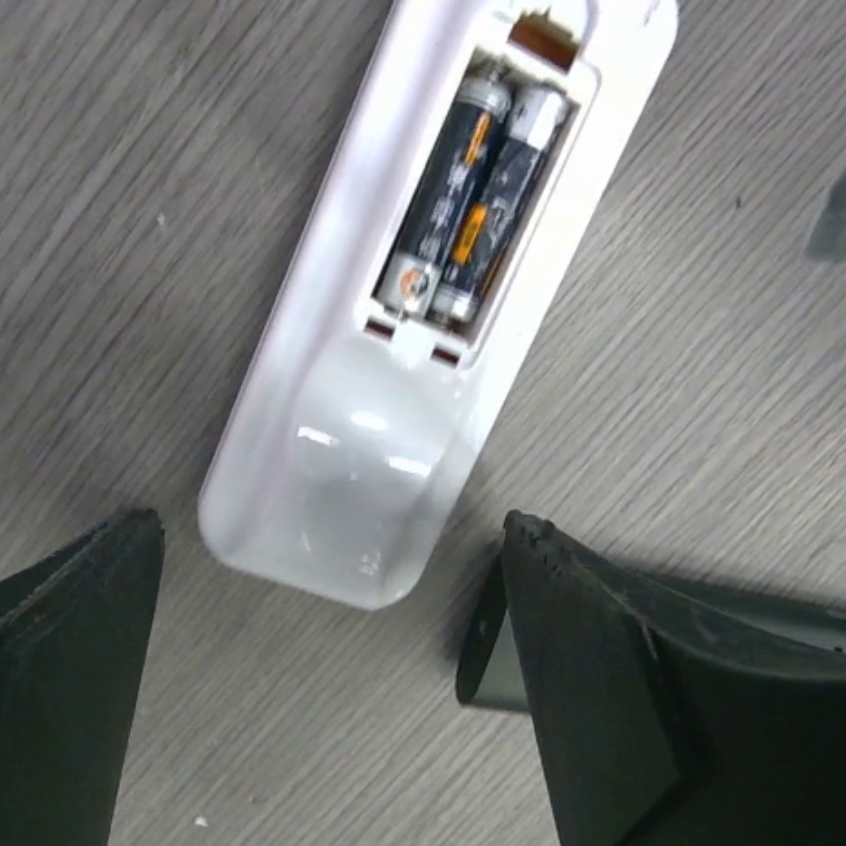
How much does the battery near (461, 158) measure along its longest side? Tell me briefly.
In the real world, the longest dimension of the battery near (461, 158) is about 45 millimeters.
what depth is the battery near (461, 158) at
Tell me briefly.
The battery near (461, 158) appears at a camera distance of 123 millimeters.
